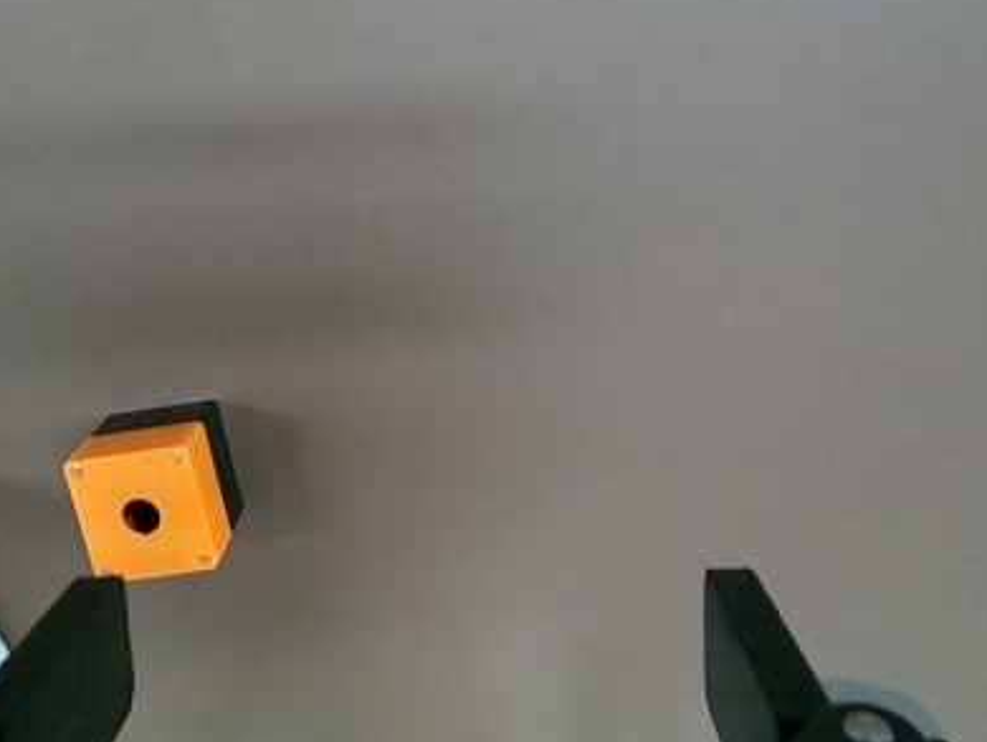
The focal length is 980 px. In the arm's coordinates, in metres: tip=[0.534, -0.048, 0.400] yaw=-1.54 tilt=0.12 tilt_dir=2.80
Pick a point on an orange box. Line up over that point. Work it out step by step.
Orange box: pixel (153, 479)
Going straight down, the gripper lands at: (486, 173)
Gap right in the picture ~ -0.183 m
Gap up in the picture ~ -0.159 m
Picture right, in the arm's axes = (cos(yaw), sin(yaw)) = (cos(-1.54), sin(-1.54)) = (0.031, -1.000)
Picture up, in the arm's axes = (-sin(yaw), cos(yaw)) = (1.000, 0.031)
Move = gap right * picture right + gap up * picture up = -0.183 * (0.031, -1.000) + (-0.159) * (1.000, 0.031) = (-0.165, 0.178) m
Goal = tip + move = (0.534, -0.048) + (-0.165, 0.178) = (0.369, 0.130) m
Distance to move = sqrt((-0.165)**2 + 0.178**2) = 0.243 m
Lined up to begin with (within 0.02 m)? 0.243 >= 0.02, so no
